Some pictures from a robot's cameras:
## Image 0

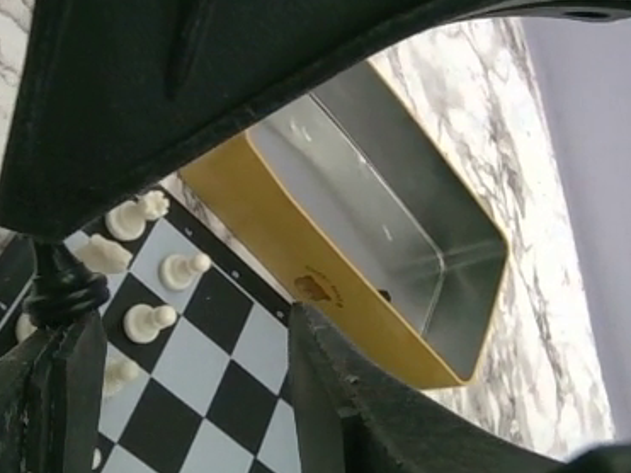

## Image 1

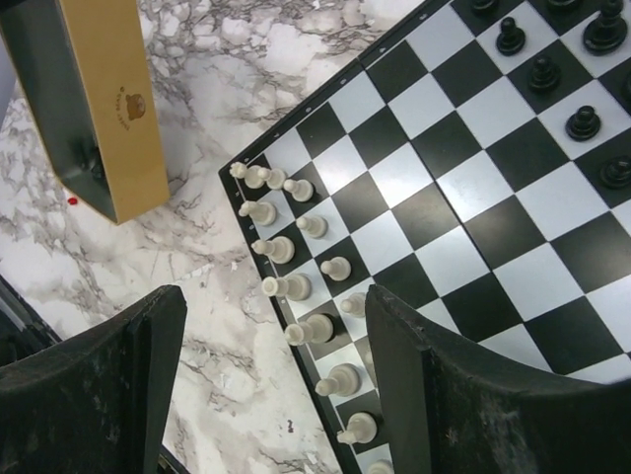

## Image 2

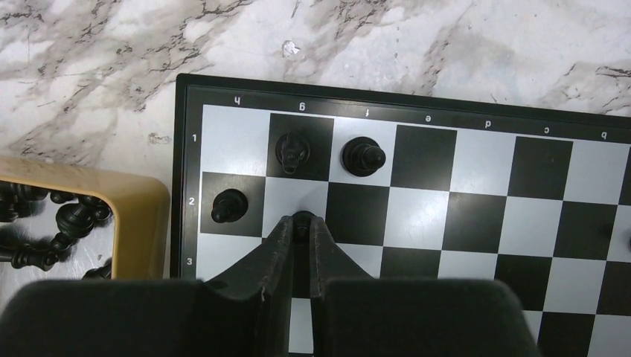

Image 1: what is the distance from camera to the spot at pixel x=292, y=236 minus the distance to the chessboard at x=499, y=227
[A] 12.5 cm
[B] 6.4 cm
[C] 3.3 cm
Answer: B
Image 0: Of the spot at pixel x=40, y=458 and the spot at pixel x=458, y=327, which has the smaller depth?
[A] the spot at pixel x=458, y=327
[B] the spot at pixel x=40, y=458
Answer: B
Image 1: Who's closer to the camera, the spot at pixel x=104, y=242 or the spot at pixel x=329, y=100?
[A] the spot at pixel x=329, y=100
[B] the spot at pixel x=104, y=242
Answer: A
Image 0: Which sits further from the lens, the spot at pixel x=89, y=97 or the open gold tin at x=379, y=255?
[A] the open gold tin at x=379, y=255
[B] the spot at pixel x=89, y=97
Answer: A
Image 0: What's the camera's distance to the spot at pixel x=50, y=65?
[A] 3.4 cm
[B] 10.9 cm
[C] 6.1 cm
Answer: B
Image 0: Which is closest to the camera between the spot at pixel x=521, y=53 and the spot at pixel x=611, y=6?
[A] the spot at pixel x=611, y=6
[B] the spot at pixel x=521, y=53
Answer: A
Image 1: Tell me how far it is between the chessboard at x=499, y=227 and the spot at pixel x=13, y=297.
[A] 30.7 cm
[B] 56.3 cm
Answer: B
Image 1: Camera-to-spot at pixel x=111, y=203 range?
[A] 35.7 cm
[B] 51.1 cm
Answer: A
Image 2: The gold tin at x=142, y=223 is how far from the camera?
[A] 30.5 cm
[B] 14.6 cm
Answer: B
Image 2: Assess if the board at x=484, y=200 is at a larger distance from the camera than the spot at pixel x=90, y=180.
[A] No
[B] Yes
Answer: B
